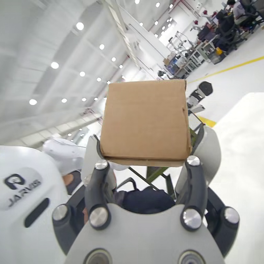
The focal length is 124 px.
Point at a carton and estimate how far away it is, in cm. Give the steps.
Pixel: (145, 121)
Opposite edges: (101, 126), (188, 122)
Apparent size = sqrt((188 - 101)^2 + (126 - 122)^2) = 87 px
Actual size: about 7.8 cm
Distance from the camera = focal length * actual size / apparent size = 124 * 7.8 / 87 = 11.1 cm
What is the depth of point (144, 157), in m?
0.101
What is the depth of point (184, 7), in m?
4.716
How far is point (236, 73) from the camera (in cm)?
212.2
